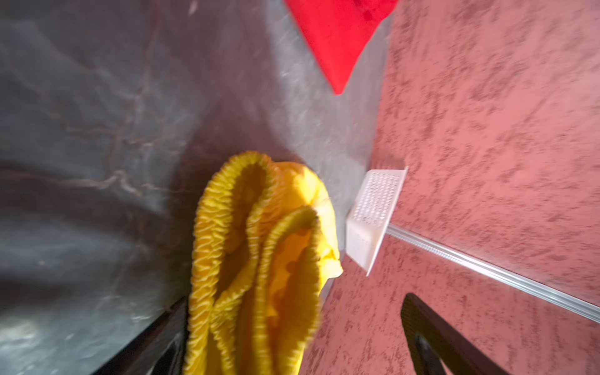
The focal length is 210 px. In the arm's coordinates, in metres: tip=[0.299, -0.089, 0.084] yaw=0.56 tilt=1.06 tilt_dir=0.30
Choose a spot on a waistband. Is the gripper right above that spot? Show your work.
Waistband: at (207, 246)
Spot straight below the gripper: (258, 284)
Gap right in the picture ≈ -0.005 m
Gap up in the picture ≈ 0.020 m
Picture right, in the arm's axes = (cos(yaw), sin(yaw)) = (cos(0.56), sin(0.56)) = (0.847, 0.531)
Picture up, in the arm's axes = (-sin(yaw), cos(yaw)) = (-0.531, 0.847)
Move = gap right × picture right + gap up × picture up = -0.005 × (0.847, 0.531) + 0.020 × (-0.531, 0.847) = (-0.015, 0.014) m
New position = tip + move = (0.299, -0.089) + (-0.015, 0.014) = (0.284, -0.075) m
Length of the move = √((-0.015)² + 0.014²) = 0.021 m
Lined up (within 0.02 m)? 0.021 ≥ 0.02, so no
